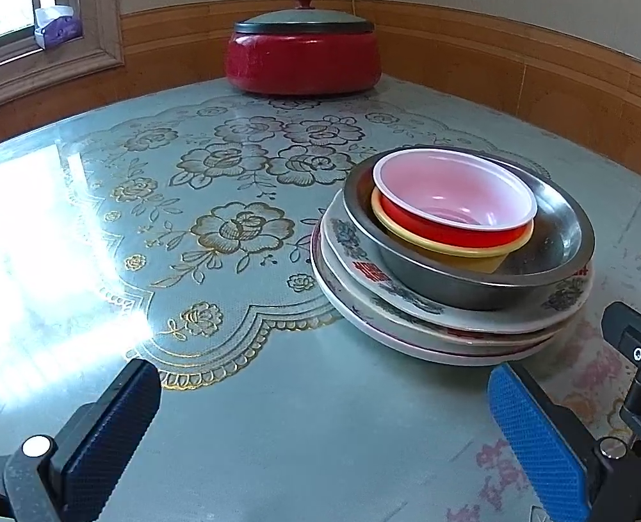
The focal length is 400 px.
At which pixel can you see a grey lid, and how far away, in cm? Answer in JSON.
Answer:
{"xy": [303, 20], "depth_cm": 62.6}

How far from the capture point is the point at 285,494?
0.579 ft

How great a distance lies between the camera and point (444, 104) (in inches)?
28.04

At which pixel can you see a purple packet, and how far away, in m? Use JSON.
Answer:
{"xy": [57, 26], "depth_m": 0.922}

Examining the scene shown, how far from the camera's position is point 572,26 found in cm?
94.4

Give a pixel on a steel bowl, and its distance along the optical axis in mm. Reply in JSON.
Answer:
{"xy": [557, 247], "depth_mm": 247}

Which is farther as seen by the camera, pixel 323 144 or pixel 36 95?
pixel 36 95

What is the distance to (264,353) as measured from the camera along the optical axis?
25.0 centimetres

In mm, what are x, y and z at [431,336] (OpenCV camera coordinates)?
(62, 43, 211)

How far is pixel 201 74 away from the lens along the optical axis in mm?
1362

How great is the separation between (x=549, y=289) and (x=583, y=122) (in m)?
1.234

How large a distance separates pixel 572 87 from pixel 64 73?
1.731m

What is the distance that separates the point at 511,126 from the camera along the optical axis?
0.635m

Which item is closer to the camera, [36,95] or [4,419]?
[4,419]

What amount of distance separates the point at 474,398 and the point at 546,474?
15.9 centimetres

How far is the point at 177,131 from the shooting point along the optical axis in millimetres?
566

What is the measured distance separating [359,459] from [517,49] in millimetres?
1458

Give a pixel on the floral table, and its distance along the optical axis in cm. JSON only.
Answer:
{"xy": [231, 471], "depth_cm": 18.6}

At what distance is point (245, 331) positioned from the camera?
0.868 feet

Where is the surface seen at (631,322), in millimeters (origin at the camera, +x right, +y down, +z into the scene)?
(128, 27, 124)

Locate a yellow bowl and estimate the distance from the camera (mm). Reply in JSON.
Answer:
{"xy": [454, 250], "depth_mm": 226}

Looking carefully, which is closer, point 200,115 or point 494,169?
point 494,169
